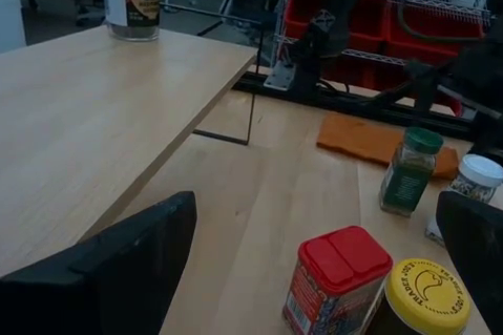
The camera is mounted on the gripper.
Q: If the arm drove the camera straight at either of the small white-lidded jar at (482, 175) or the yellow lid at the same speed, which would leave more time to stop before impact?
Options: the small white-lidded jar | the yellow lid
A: the small white-lidded jar
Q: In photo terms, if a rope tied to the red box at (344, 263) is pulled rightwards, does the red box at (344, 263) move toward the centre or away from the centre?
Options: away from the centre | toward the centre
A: away from the centre
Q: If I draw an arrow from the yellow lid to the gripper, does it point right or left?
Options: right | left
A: left
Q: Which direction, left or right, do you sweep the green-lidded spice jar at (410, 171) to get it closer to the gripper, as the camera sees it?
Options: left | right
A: left
